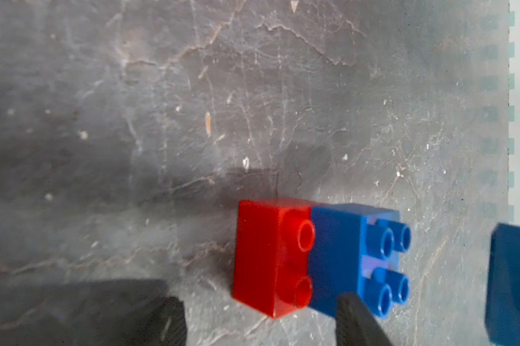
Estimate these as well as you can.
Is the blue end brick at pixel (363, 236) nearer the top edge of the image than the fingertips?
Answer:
yes
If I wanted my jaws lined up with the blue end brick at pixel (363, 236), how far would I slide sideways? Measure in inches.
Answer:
1.3 right
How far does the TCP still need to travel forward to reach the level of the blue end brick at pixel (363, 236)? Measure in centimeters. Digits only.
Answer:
1.7
